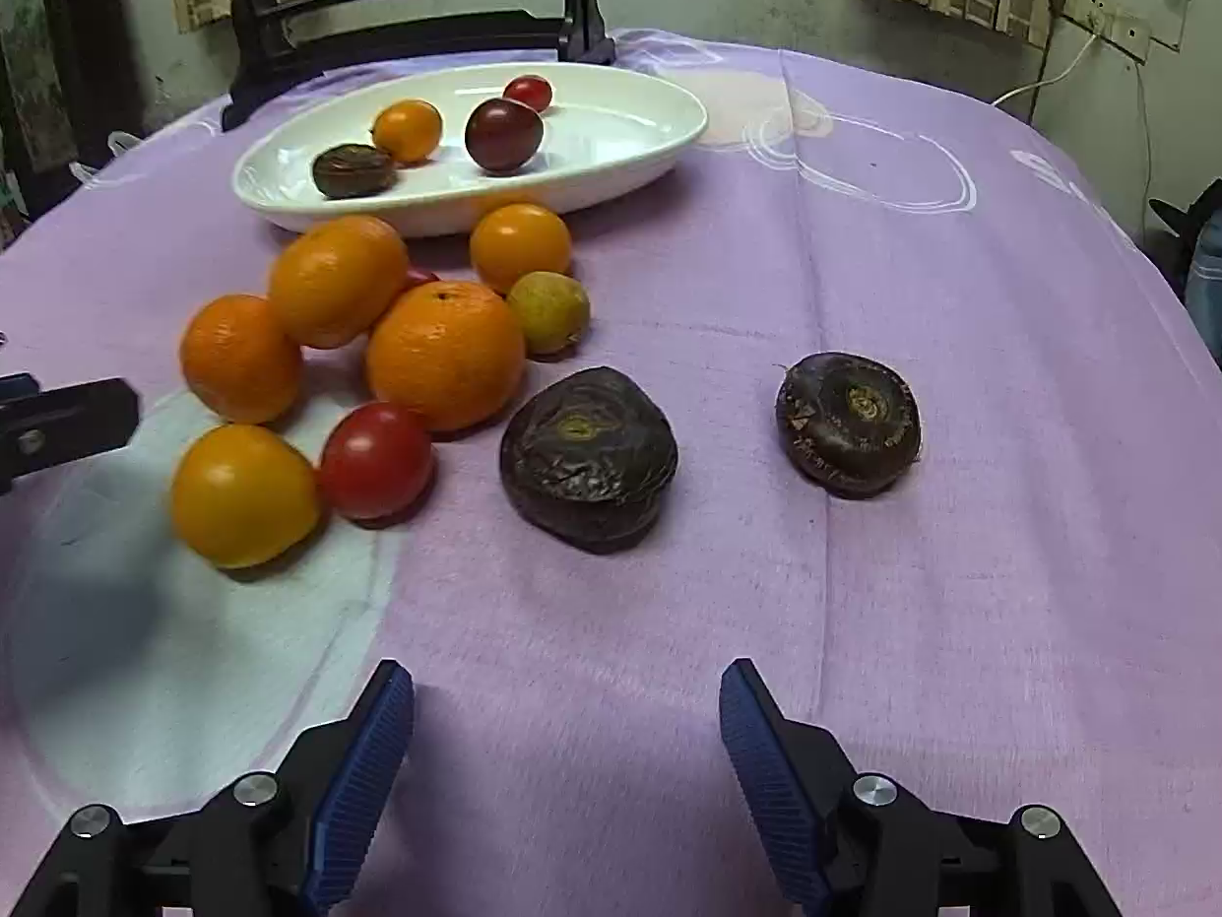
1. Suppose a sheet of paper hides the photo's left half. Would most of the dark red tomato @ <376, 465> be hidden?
Yes
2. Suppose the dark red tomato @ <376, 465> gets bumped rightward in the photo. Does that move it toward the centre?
Yes
